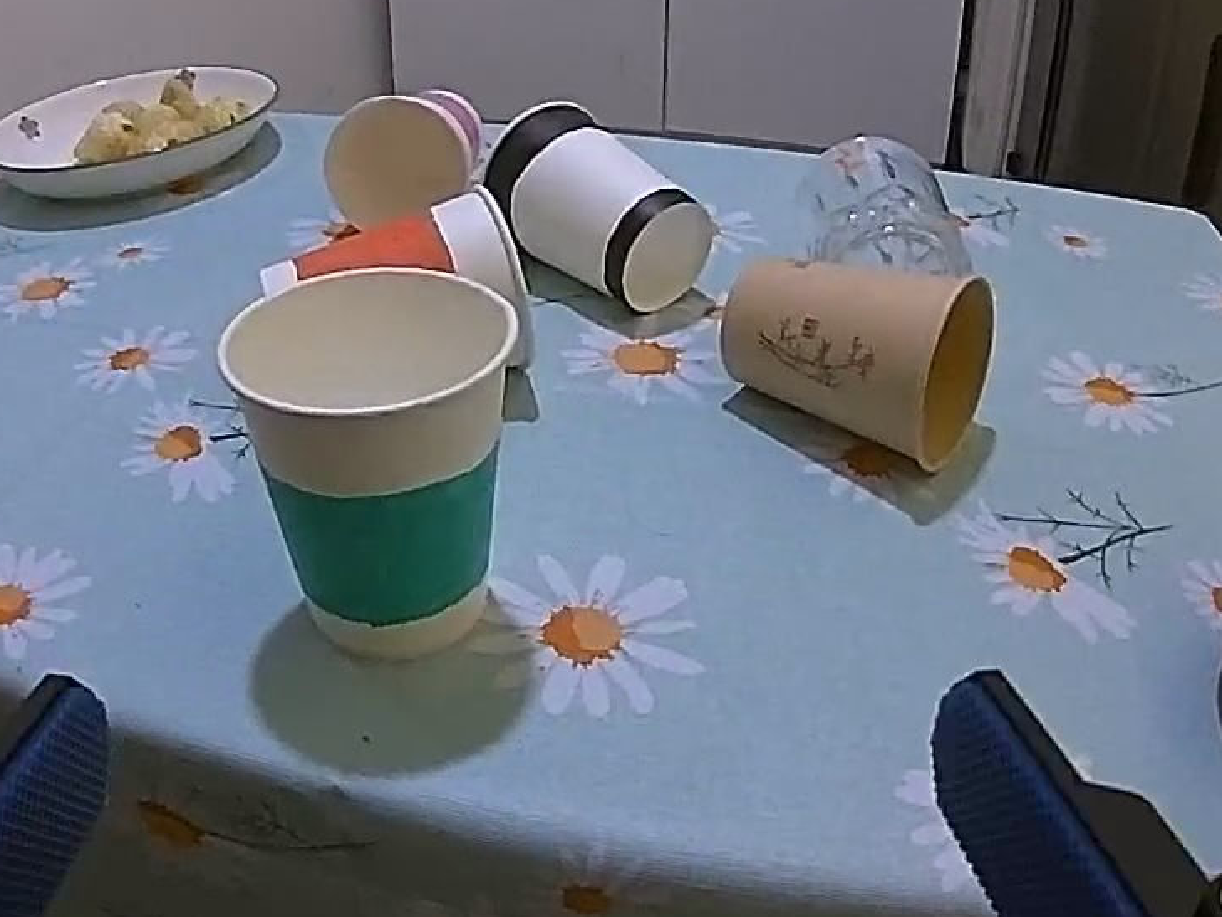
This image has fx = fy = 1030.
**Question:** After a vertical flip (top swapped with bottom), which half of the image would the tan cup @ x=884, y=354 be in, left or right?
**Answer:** Right

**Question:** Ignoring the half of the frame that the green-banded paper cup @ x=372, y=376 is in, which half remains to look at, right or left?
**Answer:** Right

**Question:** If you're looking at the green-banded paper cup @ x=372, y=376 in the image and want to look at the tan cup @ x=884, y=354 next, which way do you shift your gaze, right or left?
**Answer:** Right

